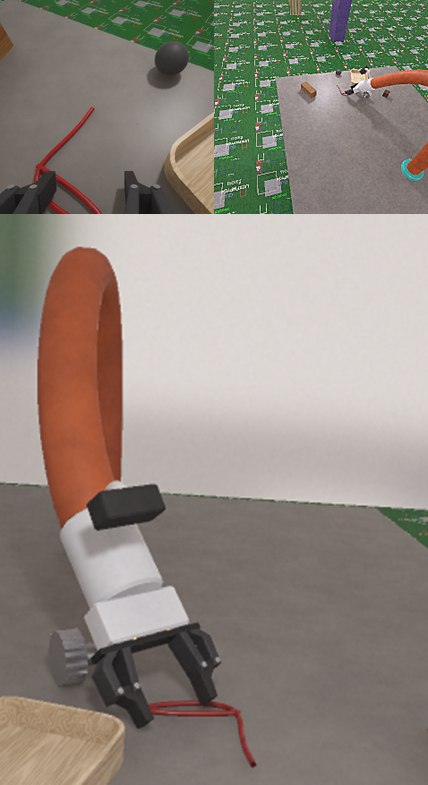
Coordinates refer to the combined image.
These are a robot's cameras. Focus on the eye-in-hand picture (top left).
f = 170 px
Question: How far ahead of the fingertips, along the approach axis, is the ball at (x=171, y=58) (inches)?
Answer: Roughly 2.8 in.

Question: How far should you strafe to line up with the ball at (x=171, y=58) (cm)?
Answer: Roughly 8.3 cm to the right.

